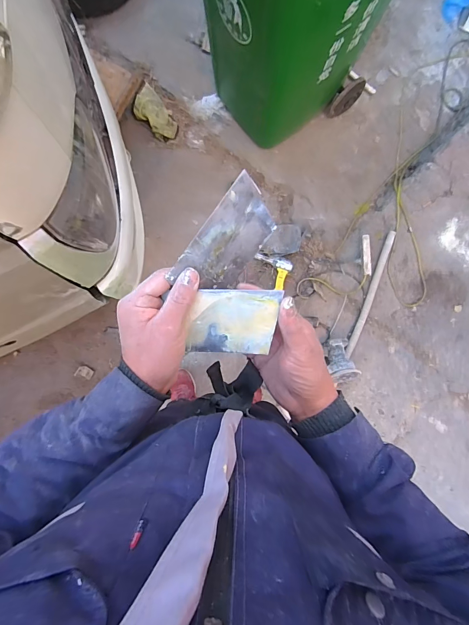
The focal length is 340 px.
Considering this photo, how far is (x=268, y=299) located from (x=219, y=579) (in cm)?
23.5

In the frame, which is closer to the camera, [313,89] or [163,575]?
[163,575]

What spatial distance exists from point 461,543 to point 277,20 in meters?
1.167

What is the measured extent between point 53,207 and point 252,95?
1.028 metres

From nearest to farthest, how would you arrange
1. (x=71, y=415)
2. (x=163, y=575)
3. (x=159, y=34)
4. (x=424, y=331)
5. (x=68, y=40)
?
1. (x=163, y=575)
2. (x=71, y=415)
3. (x=68, y=40)
4. (x=424, y=331)
5. (x=159, y=34)

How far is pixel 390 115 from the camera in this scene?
1.635 meters

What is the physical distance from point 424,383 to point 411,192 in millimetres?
862

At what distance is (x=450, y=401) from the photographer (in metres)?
1.459

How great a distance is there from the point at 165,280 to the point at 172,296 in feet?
0.069

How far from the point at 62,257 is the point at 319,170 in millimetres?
1314

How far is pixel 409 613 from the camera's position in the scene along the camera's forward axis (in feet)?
0.678

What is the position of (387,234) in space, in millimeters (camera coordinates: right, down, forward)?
(684, -346, 1508)

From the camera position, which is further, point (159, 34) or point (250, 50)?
point (159, 34)

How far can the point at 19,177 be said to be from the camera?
0.504m

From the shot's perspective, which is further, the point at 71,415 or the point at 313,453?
the point at 313,453

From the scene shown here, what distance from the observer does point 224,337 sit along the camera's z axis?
0.376m

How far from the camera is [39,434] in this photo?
1.111 feet

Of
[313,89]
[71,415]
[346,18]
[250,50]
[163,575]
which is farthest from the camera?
[313,89]

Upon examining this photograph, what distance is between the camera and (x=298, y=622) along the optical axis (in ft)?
0.544

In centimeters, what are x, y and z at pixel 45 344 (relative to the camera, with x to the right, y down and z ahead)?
(-83.3, 14.3, 147.6)

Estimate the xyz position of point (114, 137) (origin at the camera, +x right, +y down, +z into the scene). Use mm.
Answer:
(-364, -530, 1028)

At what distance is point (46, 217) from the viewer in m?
0.592

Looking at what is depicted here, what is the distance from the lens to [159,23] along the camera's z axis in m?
1.663
